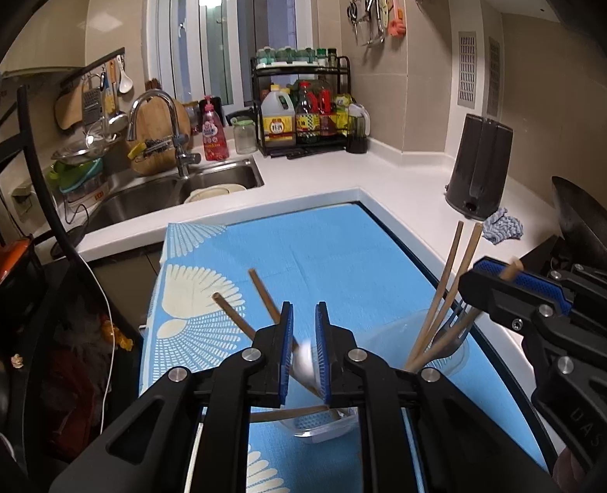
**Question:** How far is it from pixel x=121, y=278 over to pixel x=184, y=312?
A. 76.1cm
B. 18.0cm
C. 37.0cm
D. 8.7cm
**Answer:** C

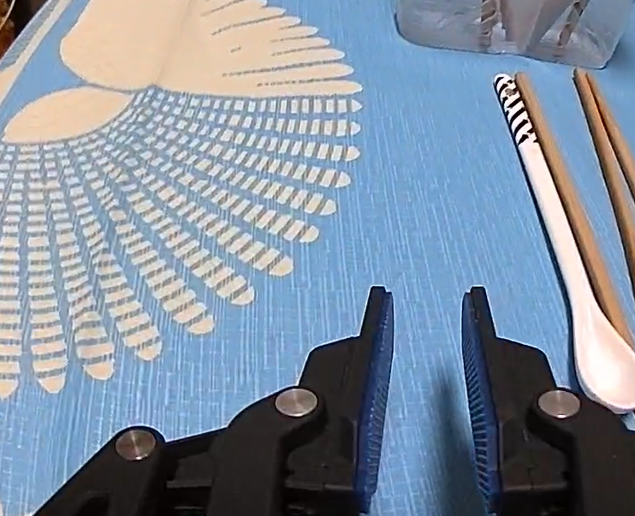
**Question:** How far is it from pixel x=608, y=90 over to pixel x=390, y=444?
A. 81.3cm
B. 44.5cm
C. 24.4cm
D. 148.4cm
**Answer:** C

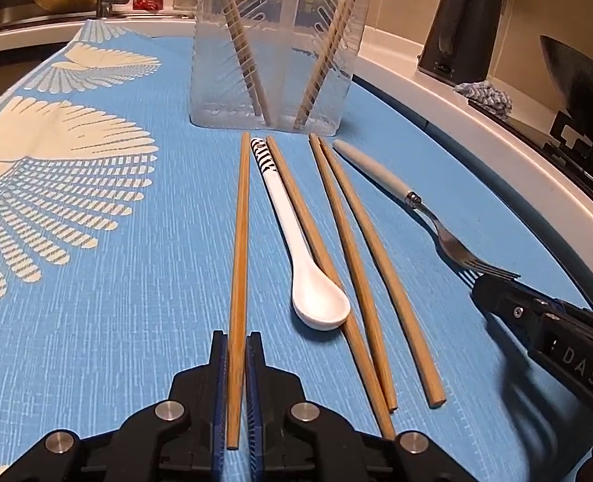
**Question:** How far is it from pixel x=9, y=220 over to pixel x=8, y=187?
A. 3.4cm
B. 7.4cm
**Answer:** A

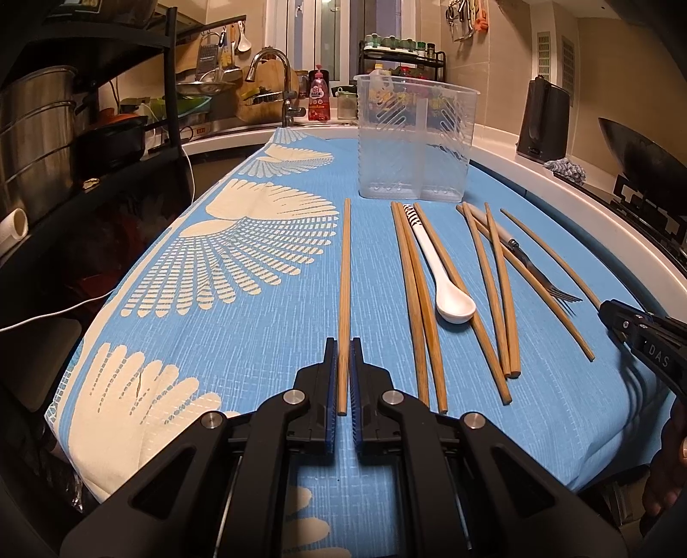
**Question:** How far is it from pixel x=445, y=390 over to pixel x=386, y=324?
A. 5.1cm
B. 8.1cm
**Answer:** A

